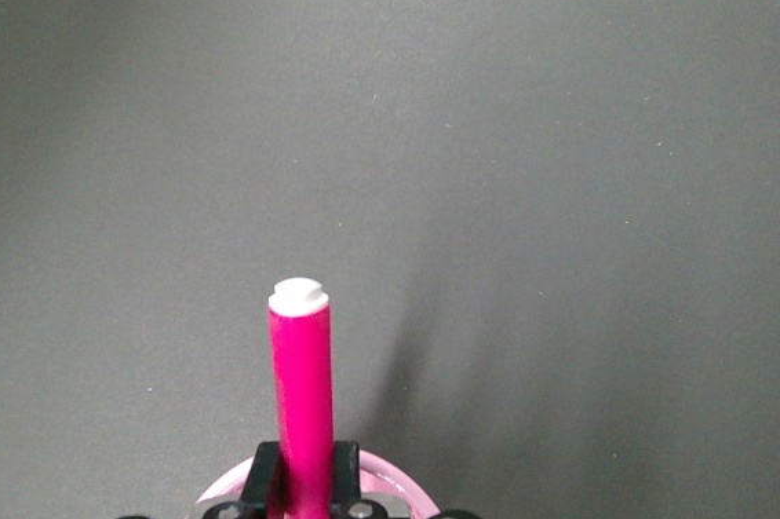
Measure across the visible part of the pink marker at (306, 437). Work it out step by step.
True size ≈ 1.4 cm
Opposite edges: (280, 439), (332, 436)
Apparent size = √((332 - 280)² + (439 - 436)²) = 52 px
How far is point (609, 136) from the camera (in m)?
0.29
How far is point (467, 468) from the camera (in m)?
0.25
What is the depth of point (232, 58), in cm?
30.9
